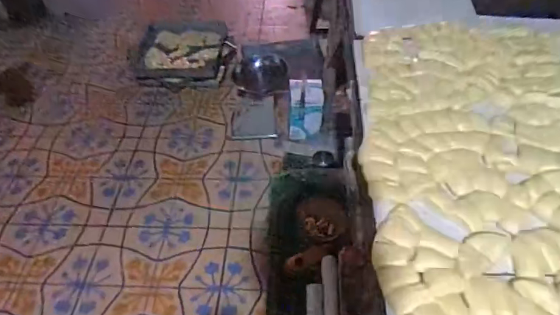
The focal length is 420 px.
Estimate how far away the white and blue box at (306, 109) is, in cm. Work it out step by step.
Edges: (306, 79), (306, 138)
Actual size ≈ 22.5 cm
Apparent size = 138 - 79 = 59 px
Depth = focal length * actual size / apparent size = 420 * 22.5 / 59 = 160.2 cm
